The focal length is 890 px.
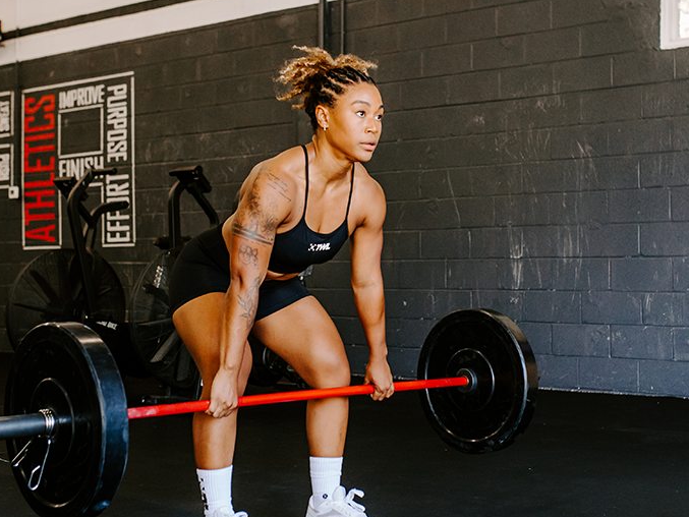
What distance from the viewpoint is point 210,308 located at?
229 cm

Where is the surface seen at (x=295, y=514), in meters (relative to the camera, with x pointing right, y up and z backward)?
(-0.14, -0.74, -2.60)

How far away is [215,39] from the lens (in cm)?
616

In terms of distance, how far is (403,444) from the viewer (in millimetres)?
3578

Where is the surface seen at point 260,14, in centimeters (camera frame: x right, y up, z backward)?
(-56, 162, -593)

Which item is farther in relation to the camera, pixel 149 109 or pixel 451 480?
pixel 149 109

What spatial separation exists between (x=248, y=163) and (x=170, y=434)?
2475mm

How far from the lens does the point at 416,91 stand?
211 inches

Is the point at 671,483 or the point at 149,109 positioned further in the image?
the point at 149,109

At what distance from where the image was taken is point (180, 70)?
634cm

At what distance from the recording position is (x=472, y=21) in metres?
5.14

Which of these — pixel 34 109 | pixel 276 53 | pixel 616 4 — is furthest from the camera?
pixel 34 109

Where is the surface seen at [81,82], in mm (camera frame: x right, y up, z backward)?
(-2007, 1345, -6894)

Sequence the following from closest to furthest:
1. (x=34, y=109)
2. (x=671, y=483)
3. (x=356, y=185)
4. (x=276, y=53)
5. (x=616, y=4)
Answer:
(x=356, y=185), (x=671, y=483), (x=616, y=4), (x=276, y=53), (x=34, y=109)

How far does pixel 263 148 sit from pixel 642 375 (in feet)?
9.17

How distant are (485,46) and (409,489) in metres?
3.03

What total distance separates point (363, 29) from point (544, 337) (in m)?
2.22

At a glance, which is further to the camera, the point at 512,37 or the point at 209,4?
the point at 209,4

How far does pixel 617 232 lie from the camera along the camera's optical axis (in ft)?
15.3

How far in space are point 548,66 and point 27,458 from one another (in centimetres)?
374

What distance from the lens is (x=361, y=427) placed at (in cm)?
396

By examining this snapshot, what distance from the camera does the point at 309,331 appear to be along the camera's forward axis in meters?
2.32

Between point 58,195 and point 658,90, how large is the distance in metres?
4.54
